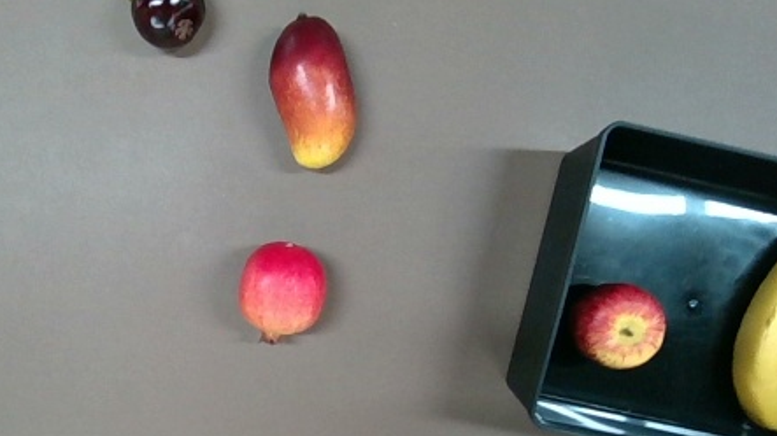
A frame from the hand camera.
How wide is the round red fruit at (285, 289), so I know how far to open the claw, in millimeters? 74 mm
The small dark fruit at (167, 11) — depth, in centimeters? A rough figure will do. 55 cm
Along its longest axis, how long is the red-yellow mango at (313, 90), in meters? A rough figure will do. 0.12 m
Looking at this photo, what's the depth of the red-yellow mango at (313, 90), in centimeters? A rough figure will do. 54 cm
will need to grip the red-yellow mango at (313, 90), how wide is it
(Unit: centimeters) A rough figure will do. 7 cm
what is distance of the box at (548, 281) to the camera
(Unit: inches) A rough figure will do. 22 in
